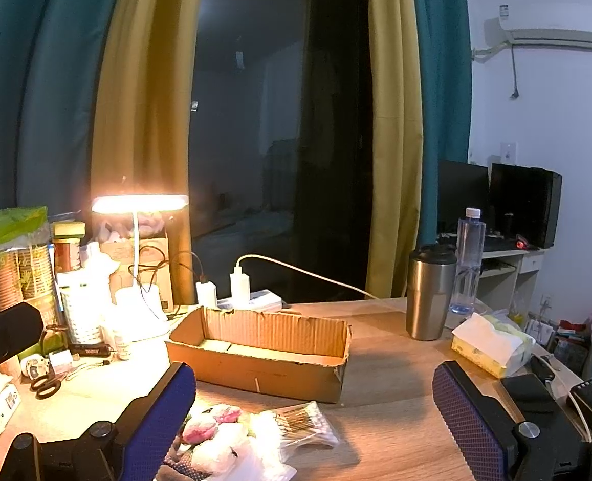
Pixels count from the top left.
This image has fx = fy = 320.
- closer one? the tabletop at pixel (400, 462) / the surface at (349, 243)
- The tabletop at pixel (400, 462)
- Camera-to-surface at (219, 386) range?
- About 0.410 m
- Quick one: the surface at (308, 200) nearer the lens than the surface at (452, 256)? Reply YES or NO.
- NO
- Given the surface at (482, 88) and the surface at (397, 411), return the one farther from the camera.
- The surface at (482, 88)
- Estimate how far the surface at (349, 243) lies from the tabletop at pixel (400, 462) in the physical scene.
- About 1.017 m
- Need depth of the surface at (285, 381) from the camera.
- About 0.375 m
